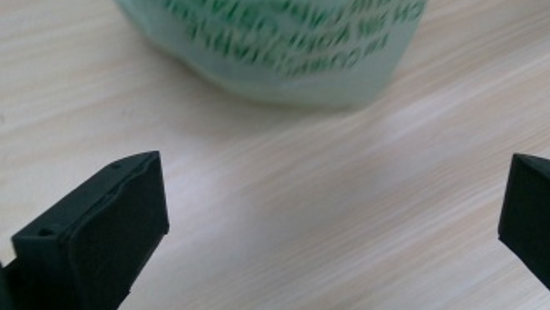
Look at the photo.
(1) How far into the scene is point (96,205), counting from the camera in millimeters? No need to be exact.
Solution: 70 millimetres
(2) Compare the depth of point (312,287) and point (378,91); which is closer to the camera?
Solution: Point (312,287)
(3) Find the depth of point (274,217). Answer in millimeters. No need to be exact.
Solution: 182 millimetres
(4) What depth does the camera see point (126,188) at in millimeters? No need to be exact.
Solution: 76 millimetres
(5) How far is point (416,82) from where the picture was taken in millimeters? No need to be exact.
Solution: 219 millimetres
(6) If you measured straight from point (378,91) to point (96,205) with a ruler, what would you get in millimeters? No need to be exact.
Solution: 182 millimetres
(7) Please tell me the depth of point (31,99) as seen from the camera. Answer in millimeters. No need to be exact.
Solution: 226 millimetres
